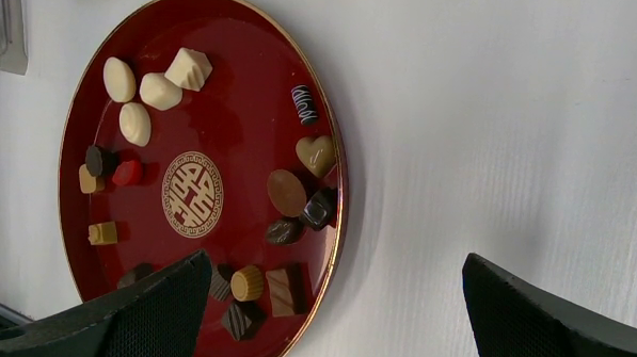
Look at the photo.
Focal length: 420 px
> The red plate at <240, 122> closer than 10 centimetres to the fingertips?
No
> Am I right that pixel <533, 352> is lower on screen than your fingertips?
Yes
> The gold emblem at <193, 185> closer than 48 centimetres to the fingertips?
Yes
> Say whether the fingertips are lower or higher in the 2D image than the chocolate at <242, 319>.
Higher
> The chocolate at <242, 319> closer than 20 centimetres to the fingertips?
Yes
